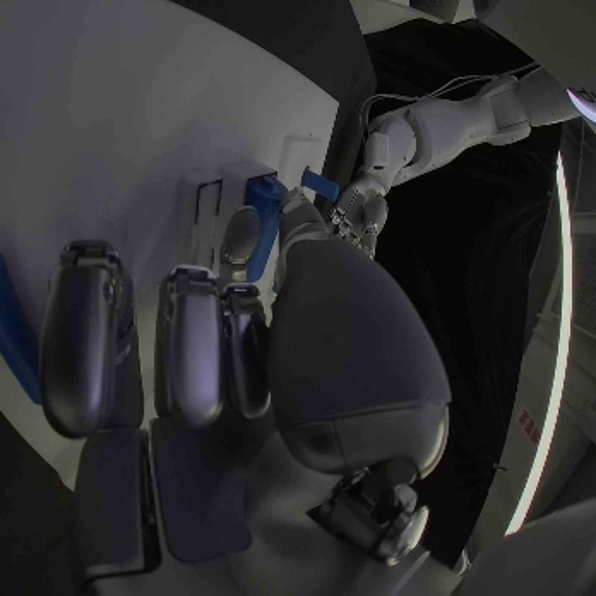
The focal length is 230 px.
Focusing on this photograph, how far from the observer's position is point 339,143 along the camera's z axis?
0.371 meters

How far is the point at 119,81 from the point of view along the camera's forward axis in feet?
0.165

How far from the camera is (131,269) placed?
0.093m

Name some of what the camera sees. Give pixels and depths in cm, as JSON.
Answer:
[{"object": "board", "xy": [67, 136], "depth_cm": 4.2}]

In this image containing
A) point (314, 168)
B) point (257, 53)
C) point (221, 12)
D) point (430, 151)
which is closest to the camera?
point (221, 12)

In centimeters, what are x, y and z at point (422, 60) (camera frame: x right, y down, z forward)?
(71.9, -97.6, 88.1)

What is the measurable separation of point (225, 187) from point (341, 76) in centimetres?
26.2

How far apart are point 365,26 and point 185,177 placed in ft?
5.155

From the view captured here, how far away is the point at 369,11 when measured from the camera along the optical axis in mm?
938

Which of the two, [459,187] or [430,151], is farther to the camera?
[459,187]

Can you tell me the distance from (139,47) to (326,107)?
24.8 cm

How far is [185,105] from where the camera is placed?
8.2 centimetres

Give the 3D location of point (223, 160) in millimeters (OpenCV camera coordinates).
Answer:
(-44, -66, 123)

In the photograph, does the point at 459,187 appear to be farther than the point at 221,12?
Yes

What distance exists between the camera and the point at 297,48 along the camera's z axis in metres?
0.141

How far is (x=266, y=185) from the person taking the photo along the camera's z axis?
0.142m

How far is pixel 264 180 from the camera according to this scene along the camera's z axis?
0.143 metres

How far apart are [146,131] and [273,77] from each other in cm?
10.5
